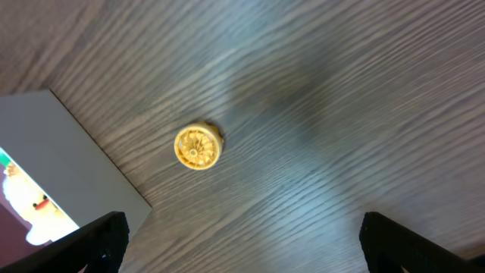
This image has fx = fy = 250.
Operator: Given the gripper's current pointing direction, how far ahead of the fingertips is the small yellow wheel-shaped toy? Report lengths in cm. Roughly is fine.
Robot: ~16 cm.
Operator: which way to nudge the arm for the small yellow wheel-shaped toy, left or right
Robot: Left.
